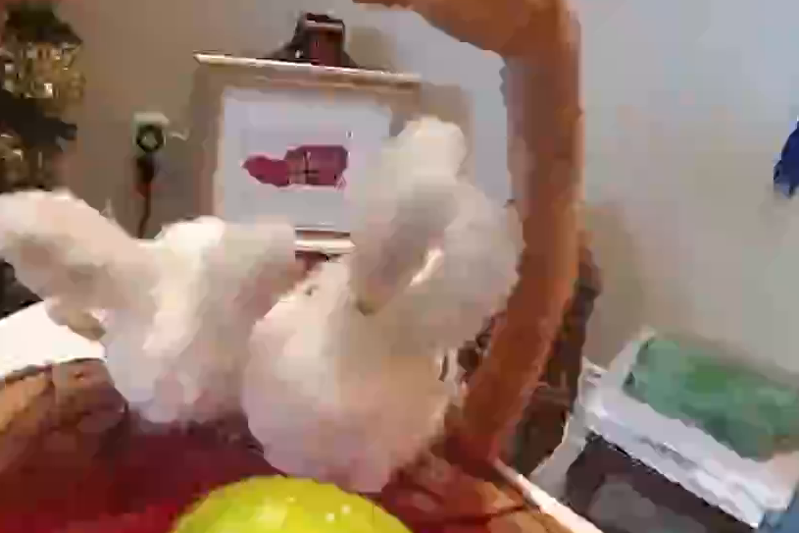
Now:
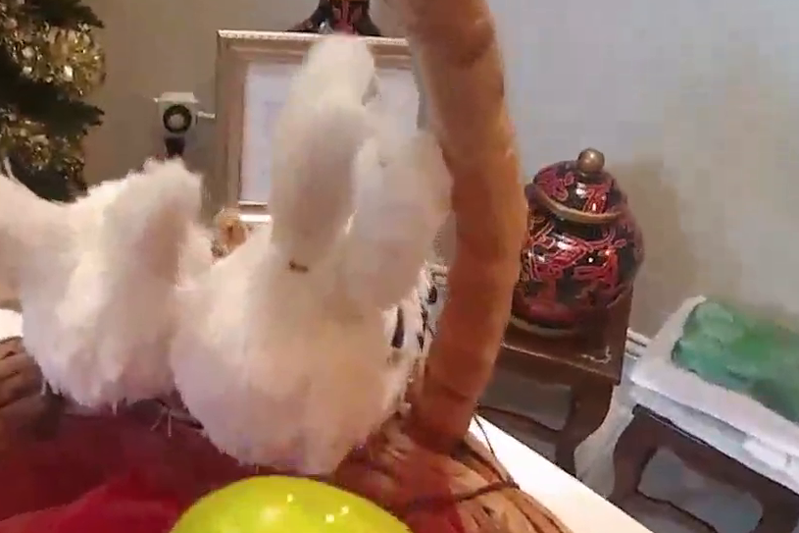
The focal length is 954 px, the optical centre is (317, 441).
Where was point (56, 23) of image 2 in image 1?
[37, 40]
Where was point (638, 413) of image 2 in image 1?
[591, 441]
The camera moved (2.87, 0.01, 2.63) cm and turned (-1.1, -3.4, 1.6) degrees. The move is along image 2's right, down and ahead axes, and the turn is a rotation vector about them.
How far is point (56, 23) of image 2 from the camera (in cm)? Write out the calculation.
Same point in image 1: (37, 40)
Lens distortion: too large to triangulate
Depth by eye ~ 112.6 cm
